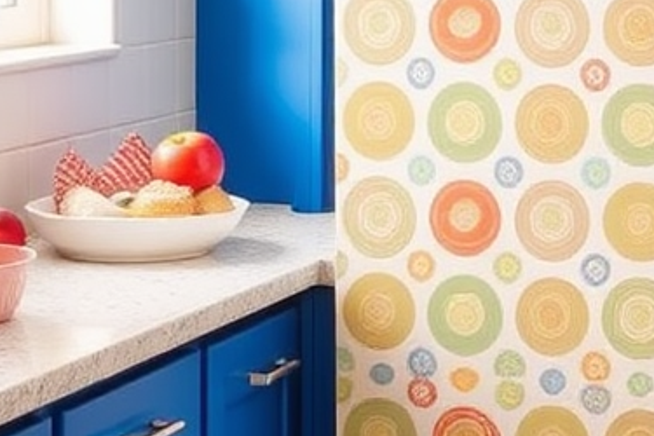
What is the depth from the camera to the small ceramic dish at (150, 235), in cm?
333.2
